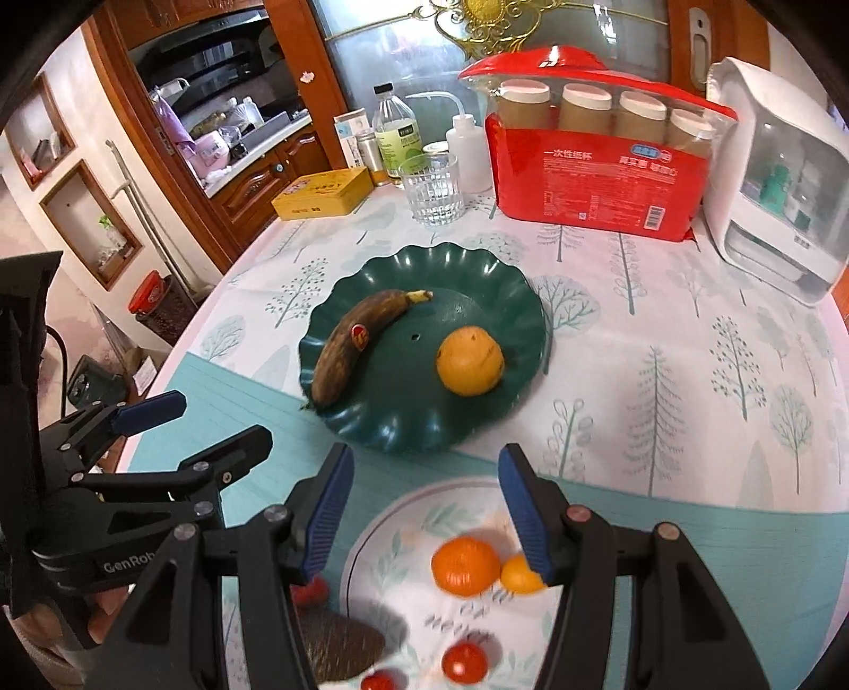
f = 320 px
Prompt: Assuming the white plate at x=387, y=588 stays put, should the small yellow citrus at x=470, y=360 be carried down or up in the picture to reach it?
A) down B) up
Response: A

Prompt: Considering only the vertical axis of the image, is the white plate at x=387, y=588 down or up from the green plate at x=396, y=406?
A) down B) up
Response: A

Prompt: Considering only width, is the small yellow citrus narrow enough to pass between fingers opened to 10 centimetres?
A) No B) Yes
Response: B

